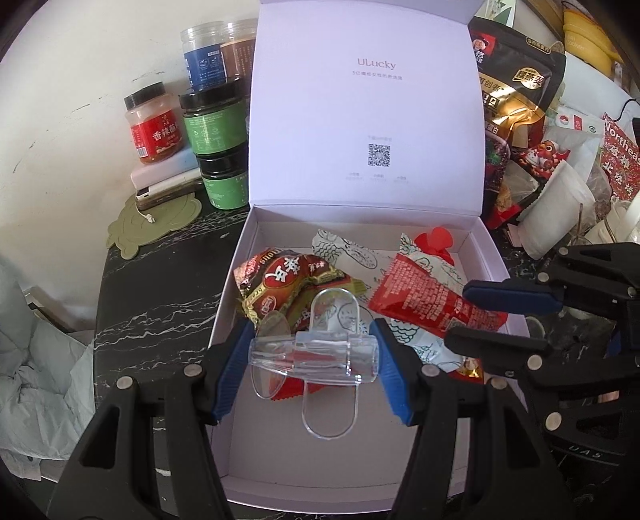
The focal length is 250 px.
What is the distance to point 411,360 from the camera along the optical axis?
0.082m

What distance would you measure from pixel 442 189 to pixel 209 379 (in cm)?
22.3

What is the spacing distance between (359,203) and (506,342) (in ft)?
0.526

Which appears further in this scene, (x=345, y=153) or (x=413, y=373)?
(x=345, y=153)

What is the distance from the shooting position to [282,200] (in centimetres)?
20.9

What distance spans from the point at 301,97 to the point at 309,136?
37 mm

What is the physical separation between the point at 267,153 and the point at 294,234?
81 millimetres

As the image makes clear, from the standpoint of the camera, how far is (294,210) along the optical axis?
0.213m

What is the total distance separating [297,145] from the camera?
0.632 ft

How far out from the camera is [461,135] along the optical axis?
0.177 metres

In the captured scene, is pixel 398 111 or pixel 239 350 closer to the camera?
pixel 239 350

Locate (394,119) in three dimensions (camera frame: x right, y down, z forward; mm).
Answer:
(71, -118, 180)

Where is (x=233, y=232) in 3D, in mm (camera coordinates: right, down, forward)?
(-90, -27, 272)

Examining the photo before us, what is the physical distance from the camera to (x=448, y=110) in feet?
0.562

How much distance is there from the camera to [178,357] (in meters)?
0.180

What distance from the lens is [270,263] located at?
144mm
